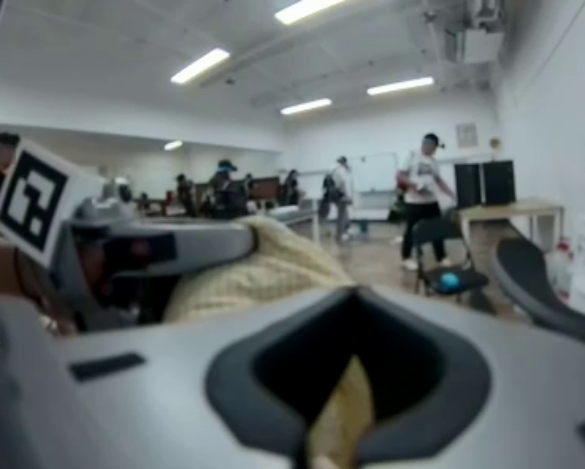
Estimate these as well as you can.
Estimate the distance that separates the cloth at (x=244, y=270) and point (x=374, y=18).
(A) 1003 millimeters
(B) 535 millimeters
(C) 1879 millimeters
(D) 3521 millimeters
D
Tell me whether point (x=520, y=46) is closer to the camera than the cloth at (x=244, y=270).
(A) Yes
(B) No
B
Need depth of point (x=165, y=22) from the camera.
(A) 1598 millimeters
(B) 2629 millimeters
B
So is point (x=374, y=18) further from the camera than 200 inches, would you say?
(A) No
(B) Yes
A
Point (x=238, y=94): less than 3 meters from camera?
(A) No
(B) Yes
A
